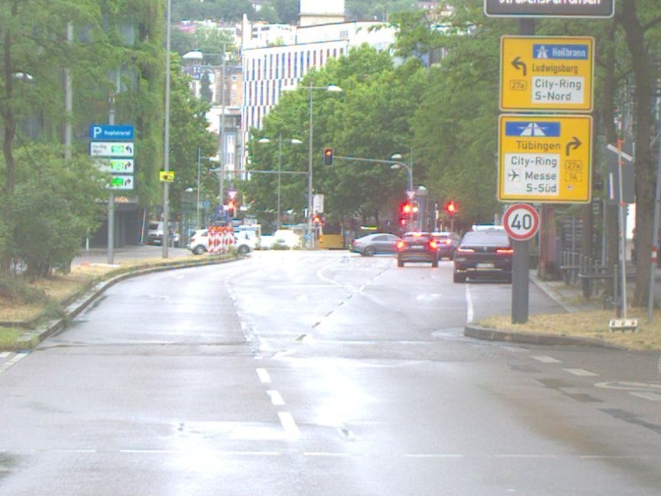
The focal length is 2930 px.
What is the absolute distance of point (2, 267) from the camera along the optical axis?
54.8m

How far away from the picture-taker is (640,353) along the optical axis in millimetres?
40514

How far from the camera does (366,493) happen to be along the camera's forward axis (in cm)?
1869

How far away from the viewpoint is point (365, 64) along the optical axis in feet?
157

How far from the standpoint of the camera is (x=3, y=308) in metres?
49.7

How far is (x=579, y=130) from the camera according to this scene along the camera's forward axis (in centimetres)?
4769

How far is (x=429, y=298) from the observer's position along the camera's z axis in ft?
157
